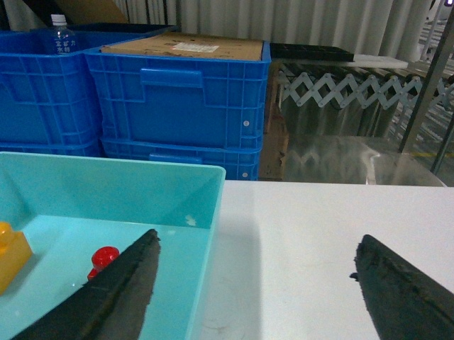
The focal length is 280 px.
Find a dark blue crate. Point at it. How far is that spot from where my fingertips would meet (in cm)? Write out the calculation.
Where the fingertips would meet: pixel (256, 240), depth ≈ 10.1 cm
Dark blue crate: pixel (240, 163), depth ≈ 55.1 cm
Forward = object depth − fingertip depth = 55.1 − 10.1 = 45.0 cm
Right of the fingertips ≈ 0.8 cm
Down from the fingertips ≈ -4.8 cm
Straight-line distance = √(forward² + right² + down²) = √(45.0² + 0.8² + (-4.8)²) = 45.3 cm
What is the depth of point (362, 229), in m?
0.43
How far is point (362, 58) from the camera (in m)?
1.58
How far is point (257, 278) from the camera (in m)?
0.34
